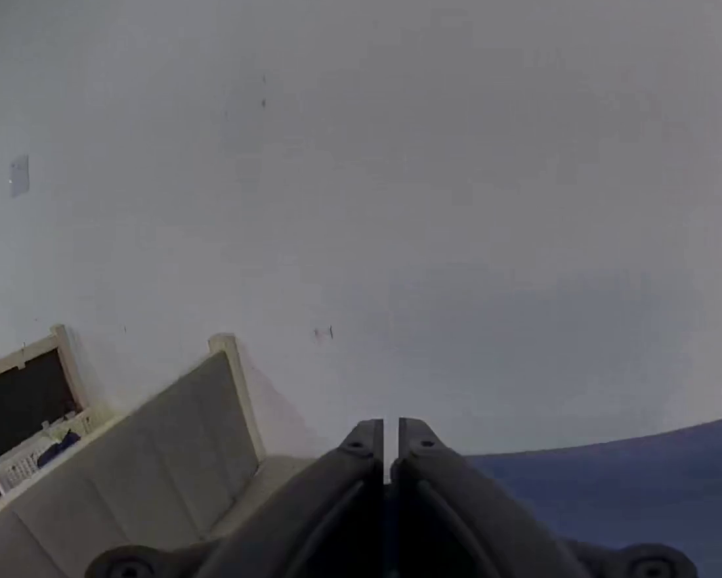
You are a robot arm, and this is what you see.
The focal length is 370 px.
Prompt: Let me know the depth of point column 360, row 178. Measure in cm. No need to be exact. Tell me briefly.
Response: The z-distance from the camera to point column 360, row 178 is 74 centimeters.

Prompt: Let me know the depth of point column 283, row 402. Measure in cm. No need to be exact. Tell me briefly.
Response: The z-distance from the camera to point column 283, row 402 is 95 centimeters.

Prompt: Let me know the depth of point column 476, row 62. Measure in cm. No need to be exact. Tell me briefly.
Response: The z-distance from the camera to point column 476, row 62 is 62 centimeters.

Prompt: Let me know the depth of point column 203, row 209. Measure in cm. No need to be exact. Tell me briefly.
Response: The z-distance from the camera to point column 203, row 209 is 86 centimeters.

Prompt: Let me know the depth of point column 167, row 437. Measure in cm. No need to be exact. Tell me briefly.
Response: The z-distance from the camera to point column 167, row 437 is 67 centimeters.

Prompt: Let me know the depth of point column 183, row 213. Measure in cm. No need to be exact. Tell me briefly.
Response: The z-distance from the camera to point column 183, row 213 is 89 centimeters.

